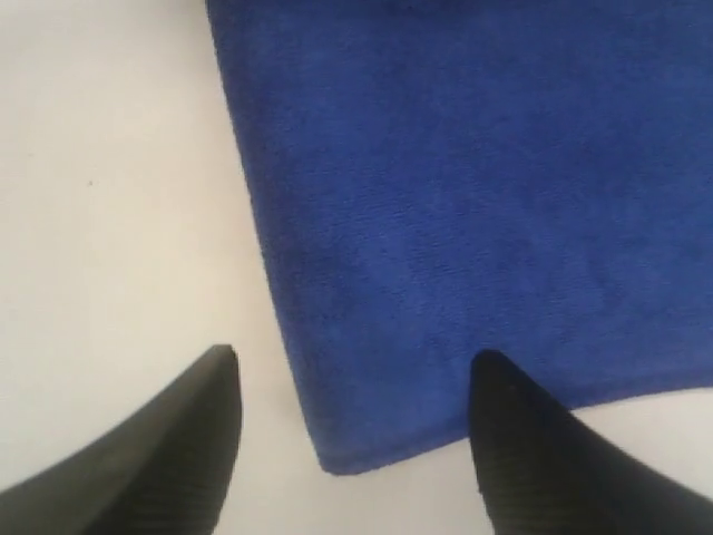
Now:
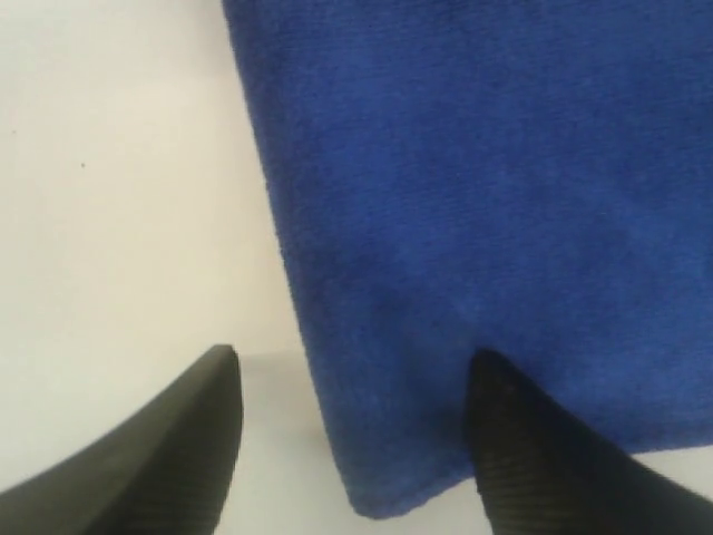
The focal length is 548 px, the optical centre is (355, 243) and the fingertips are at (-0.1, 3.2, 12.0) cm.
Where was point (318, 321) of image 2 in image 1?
[289, 309]
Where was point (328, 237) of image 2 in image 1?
[299, 241]
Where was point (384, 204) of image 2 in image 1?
[346, 217]
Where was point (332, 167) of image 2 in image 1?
[303, 187]
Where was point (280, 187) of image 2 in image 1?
[261, 201]
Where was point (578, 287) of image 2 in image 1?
[494, 282]
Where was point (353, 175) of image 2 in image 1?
[320, 194]
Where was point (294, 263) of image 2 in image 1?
[271, 262]
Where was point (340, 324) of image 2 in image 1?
[307, 312]
